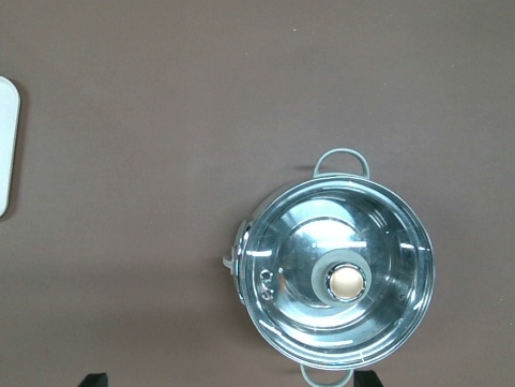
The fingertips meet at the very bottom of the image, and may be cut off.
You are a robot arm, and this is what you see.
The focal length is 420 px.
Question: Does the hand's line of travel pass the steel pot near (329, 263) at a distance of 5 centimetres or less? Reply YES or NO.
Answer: NO.

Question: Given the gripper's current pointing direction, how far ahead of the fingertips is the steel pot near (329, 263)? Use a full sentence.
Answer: The remaining forward travel before the fingers are even with the steel pot near (329, 263) is 311 millimetres.

